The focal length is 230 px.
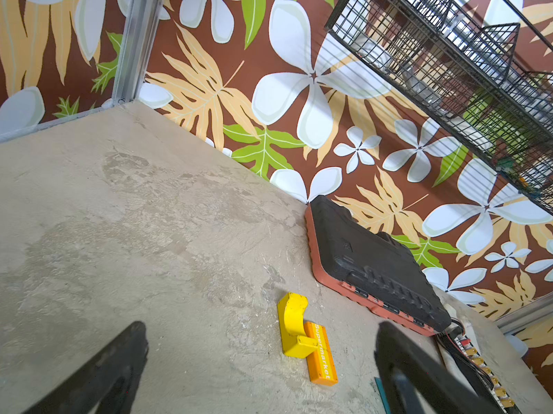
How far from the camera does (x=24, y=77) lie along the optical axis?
273 millimetres

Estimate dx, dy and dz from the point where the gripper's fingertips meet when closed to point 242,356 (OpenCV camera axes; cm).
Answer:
(-2.8, 8.9, 13.6)

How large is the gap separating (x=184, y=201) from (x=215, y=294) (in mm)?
139

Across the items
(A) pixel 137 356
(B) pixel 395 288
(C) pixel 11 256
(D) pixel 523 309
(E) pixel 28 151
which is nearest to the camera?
(A) pixel 137 356

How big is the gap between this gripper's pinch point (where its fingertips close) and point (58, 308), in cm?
18.2

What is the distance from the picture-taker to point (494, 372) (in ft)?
1.68

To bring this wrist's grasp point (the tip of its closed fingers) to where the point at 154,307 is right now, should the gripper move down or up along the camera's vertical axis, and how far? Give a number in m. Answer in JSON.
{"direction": "down", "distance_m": 0.039}

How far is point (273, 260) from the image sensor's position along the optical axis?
0.35m

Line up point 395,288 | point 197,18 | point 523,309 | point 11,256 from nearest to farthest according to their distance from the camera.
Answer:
point 11,256
point 395,288
point 197,18
point 523,309

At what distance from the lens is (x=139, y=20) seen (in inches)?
15.90

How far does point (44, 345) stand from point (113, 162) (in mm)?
220

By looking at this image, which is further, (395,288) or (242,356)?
(395,288)

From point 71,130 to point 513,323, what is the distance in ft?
3.81

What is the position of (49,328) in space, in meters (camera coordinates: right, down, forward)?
(-0.167, 0.084, 0.160)

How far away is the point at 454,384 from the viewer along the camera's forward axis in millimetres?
68

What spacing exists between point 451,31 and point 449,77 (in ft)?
0.24

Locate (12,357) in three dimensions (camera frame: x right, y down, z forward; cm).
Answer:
(-17.4, 9.2, 14.1)

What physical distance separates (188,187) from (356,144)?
37.3 cm

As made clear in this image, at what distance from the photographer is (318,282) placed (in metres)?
0.38

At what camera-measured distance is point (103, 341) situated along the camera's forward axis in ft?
0.57

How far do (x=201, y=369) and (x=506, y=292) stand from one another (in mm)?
900

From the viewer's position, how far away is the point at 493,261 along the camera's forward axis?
0.67m

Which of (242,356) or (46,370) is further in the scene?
(242,356)

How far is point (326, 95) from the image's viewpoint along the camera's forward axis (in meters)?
0.48

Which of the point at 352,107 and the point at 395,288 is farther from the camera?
the point at 352,107

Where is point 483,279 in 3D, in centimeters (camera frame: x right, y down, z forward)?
(58.4, 19.3, 70.2)

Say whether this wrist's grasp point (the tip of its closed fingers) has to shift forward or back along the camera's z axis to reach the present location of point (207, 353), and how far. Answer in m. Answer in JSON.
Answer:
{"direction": "forward", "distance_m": 0.119}
